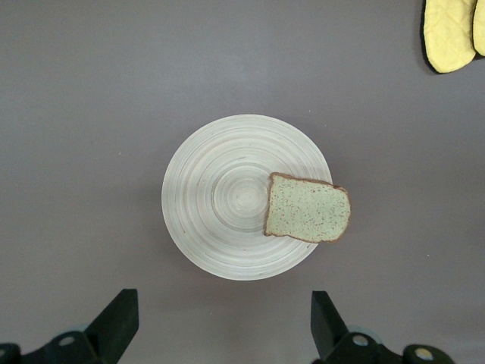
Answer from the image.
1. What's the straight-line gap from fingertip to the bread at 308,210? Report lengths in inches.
14.4 inches
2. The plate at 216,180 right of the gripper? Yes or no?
no
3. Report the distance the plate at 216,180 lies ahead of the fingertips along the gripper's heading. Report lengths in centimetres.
36.9 centimetres
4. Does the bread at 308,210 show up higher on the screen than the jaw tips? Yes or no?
yes
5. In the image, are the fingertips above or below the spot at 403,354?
above
